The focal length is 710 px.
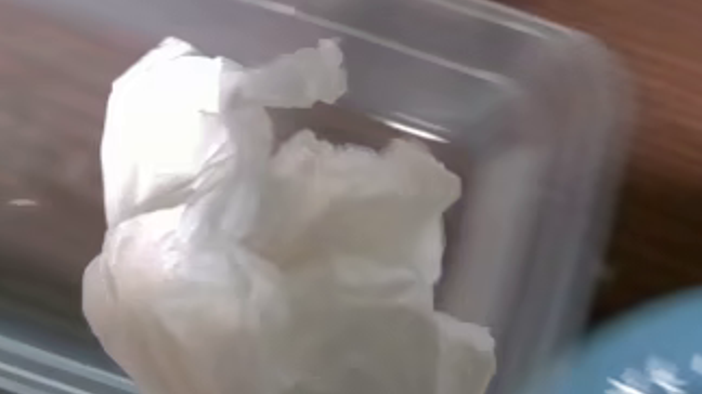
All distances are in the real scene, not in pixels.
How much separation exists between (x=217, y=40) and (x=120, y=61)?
42 millimetres

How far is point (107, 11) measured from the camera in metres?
0.28

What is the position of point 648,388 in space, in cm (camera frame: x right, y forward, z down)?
(10.2, 25.6, 6.7)

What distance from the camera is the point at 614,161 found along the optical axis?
0.967 ft

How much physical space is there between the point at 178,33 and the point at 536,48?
0.471 ft

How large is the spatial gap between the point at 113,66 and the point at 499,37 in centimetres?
15.5

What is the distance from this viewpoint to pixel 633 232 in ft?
0.96

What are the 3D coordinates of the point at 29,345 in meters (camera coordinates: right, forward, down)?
(-0.122, 0.254, 0.056)

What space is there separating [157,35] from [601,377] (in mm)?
208

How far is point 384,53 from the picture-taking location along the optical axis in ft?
0.76

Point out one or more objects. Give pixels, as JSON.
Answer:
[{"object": "crumpled white napkin", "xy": [282, 282]}]

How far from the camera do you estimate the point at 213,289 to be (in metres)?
0.10

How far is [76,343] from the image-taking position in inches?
10.09

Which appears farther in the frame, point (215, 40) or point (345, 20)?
point (215, 40)

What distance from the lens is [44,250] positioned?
261 millimetres

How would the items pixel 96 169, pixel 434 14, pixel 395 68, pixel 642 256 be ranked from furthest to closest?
pixel 642 256 > pixel 96 169 > pixel 395 68 > pixel 434 14

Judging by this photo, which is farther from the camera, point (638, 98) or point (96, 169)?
point (638, 98)

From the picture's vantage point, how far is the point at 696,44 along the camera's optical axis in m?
0.31
